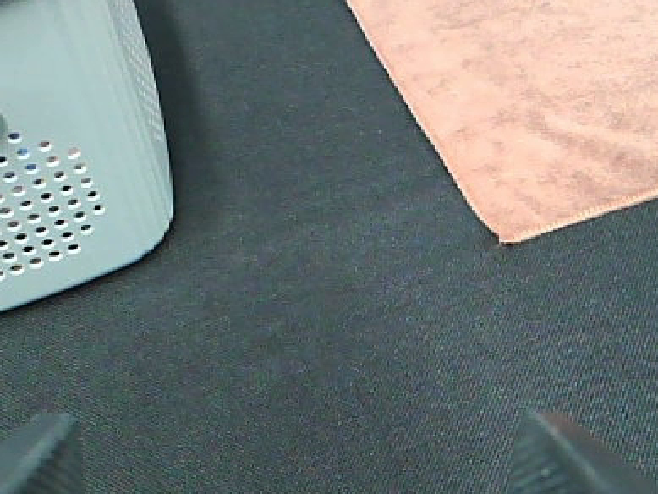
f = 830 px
Which sits further from the lens, the point at 308,170 or the point at 93,126? The point at 308,170.
Estimate the distance between the camera and the point at 56,53. Round it. Around 14 inches.
Please compare the point at 366,97 and the point at 254,349 and say which is nearer to the camera. The point at 254,349.
What's the depth to the point at 604,413? Round it. Around 15 inches.
How far back from the lens is the point at 70,374? Round it. Around 17 inches.
What is the Euclidean distance between the point at 366,97 and the point at 254,349? Round it. Around 8 inches.
Quick check: how far is the point at 56,53 from the point at 308,170? Round it. Around 7 inches.
How far would I have to move to get from the point at 93,126 to the point at 604,413 in a straight line? Round it. Around 11 inches.
